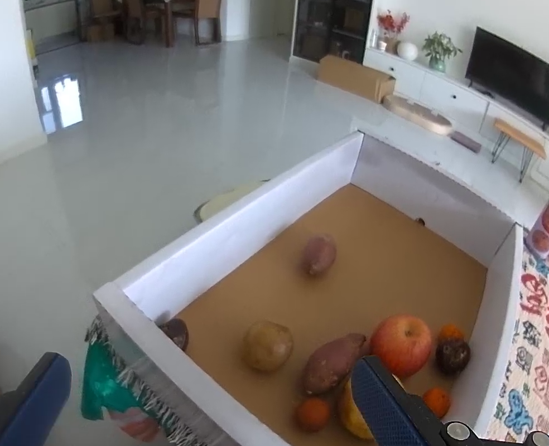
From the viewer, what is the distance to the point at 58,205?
4.091 ft

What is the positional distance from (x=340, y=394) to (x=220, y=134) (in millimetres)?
1746

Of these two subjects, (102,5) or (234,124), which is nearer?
(234,124)

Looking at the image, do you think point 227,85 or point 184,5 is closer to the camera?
point 227,85

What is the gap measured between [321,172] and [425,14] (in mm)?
2956

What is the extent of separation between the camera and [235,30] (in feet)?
13.102

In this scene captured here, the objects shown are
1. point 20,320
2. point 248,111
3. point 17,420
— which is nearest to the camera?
point 17,420

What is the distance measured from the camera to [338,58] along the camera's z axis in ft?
9.066

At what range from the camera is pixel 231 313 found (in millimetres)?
357

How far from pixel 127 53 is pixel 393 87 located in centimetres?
276.4

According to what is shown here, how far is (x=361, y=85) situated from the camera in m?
2.704

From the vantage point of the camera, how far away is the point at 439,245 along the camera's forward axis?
0.511 metres

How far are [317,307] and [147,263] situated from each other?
0.202 meters

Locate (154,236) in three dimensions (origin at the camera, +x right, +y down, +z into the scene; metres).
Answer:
(-0.436, 0.045, 1.207)

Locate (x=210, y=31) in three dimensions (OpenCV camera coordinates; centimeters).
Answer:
(-69.2, -245.2, 384.2)

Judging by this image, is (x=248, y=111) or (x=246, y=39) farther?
(x=246, y=39)

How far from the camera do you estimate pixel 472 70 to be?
2377 millimetres

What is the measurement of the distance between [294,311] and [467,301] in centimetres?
26.3

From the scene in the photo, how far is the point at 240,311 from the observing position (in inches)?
14.22

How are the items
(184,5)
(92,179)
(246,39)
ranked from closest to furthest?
(92,179) → (184,5) → (246,39)

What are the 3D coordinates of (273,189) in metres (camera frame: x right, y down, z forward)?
(0.000, -0.036, 0.378)

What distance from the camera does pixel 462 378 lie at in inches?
12.12

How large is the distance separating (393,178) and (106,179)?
1.304 meters
